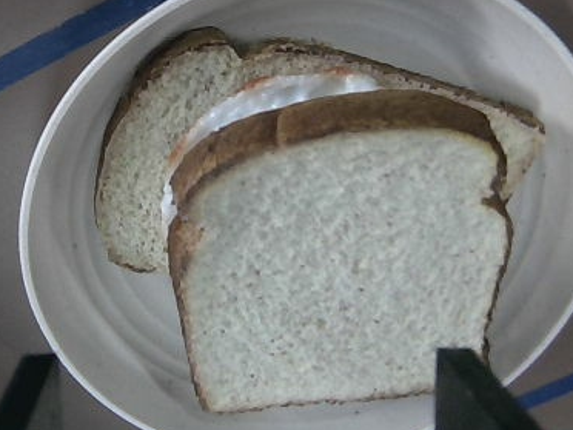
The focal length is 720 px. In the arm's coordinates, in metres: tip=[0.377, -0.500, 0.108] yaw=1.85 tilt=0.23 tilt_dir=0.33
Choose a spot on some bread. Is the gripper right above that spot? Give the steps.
Bread: at (339, 239)
Spot straight below the gripper: (227, 244)
Gap right in the image ~ 0.033 m
Gap up in the image ~ 0.000 m
Image right, in the arm's axes = (cos(yaw), sin(yaw)) = (cos(1.85), sin(1.85)) = (-0.276, 0.961)
Image up, in the arm's axes = (-sin(yaw), cos(yaw)) = (-0.961, -0.276)
Move = gap right * image right + gap up * image up = 0.033 * (-0.276, 0.961) + 0.000 * (-0.961, -0.276) = (-0.009, 0.032) m
New position = tip + move = (0.377, -0.500) + (-0.009, 0.032) = (0.368, -0.468) m
Length of the move = sqrt((-0.009)**2 + 0.032**2) = 0.033 m
Lined up (within 0.02 m)? 0.033 >= 0.02, so no
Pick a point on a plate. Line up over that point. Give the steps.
Plate: at (419, 16)
Spot straight below the gripper: (227, 244)
Gap right in the image ~ 0.062 m
Gap up in the image ~ 0.060 m
Image right, in the arm's axes = (cos(yaw), sin(yaw)) = (cos(1.85), sin(1.85)) = (-0.276, 0.961)
Image up, in the arm's axes = (-sin(yaw), cos(yaw)) = (-0.961, -0.276)
Move = gap right * image right + gap up * image up = 0.062 * (-0.276, 0.961) + 0.060 * (-0.961, -0.276) = (-0.075, 0.043) m
New position = tip + move = (0.377, -0.500) + (-0.075, 0.043) = (0.302, -0.457) m
Length of the move = sqrt((-0.075)**2 + 0.043**2) = 0.086 m
Lined up before the move (within 0.02 m)? 0.086 >= 0.02, so no
